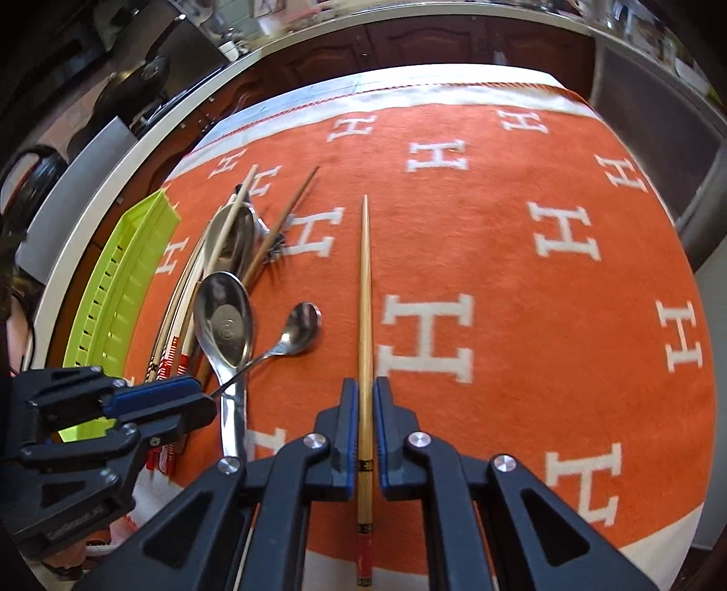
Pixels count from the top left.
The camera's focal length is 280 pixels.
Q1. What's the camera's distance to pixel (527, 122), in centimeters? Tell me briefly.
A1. Pixel (527, 122) sits 18.8 cm from the camera.

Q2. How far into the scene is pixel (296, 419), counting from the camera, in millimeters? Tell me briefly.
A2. Seen from the camera, pixel (296, 419) lies at a depth of 134 mm.

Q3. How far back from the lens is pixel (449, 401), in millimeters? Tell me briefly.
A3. The camera is separated from pixel (449, 401) by 119 mm.

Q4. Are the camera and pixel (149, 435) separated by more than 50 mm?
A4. yes

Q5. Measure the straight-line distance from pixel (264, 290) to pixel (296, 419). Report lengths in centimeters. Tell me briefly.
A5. The estimated distance from pixel (296, 419) to pixel (264, 290) is 8.8 cm.

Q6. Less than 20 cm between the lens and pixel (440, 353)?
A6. yes

